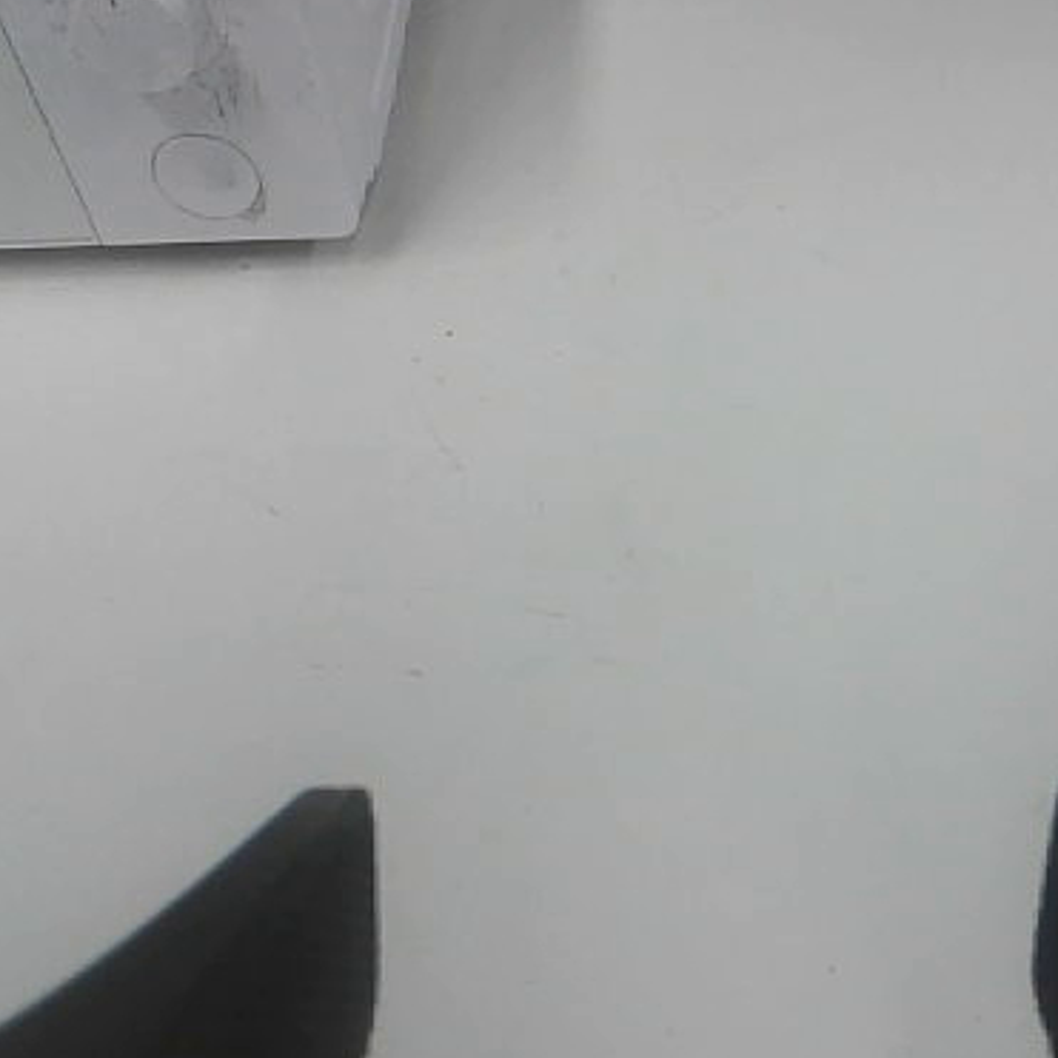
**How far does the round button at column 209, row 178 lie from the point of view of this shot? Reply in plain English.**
About 497 millimetres from the camera.

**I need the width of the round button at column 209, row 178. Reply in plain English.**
Looks like 35 millimetres.

